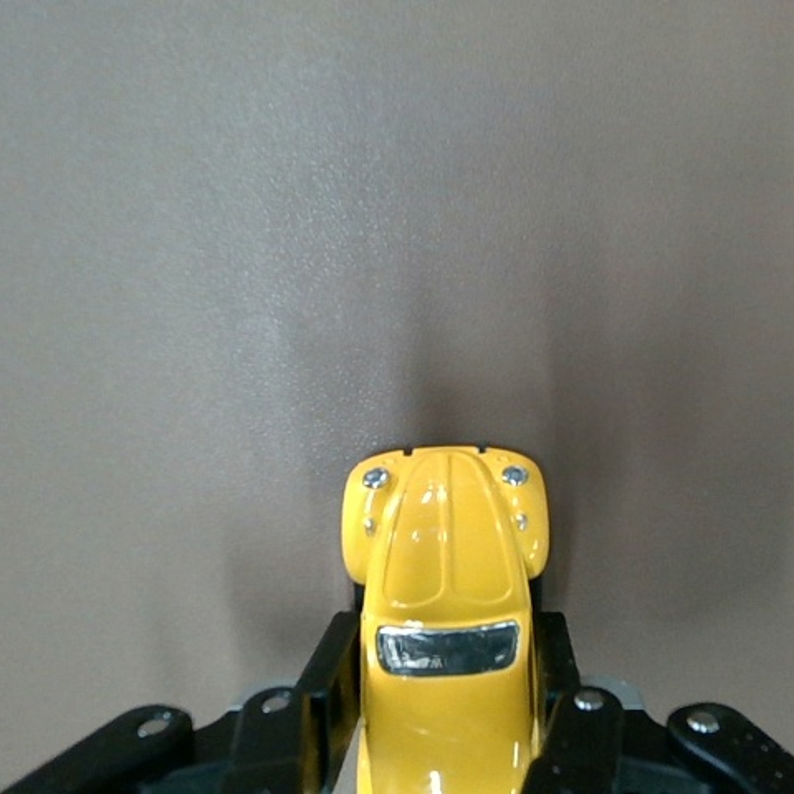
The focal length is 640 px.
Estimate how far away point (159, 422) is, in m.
0.151
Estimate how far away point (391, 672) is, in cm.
12.5
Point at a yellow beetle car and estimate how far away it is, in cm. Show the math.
Location: (444, 538)
Edges: (361, 620), (531, 620)
Apparent size = 531 - 361 = 170 px
True size ~ 3.4 cm
Distance = focal length * true size / apparent size = 640 * 3.4 / 170 = 12.8 cm
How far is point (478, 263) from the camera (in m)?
0.152
